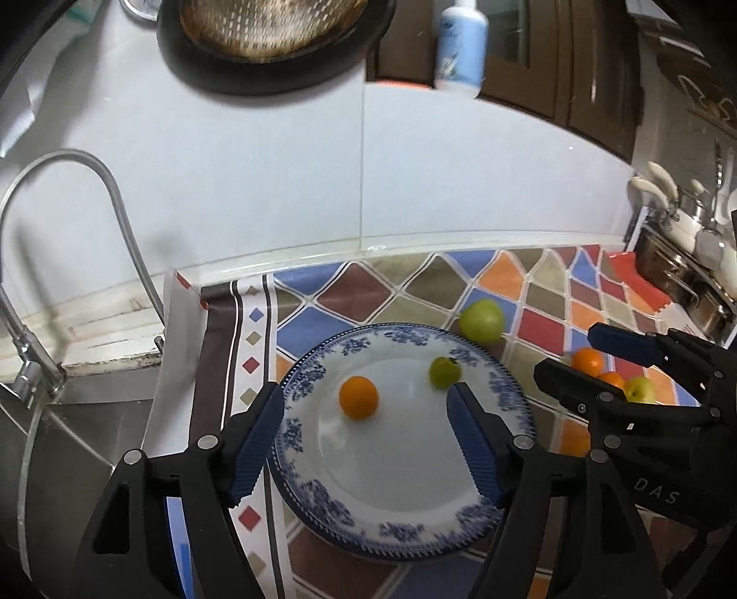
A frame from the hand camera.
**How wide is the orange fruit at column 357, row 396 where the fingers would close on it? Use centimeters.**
3 cm wide.

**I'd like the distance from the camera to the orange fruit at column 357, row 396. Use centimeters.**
Its depth is about 21 cm.

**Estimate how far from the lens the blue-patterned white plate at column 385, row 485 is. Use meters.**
Close to 0.17 m.

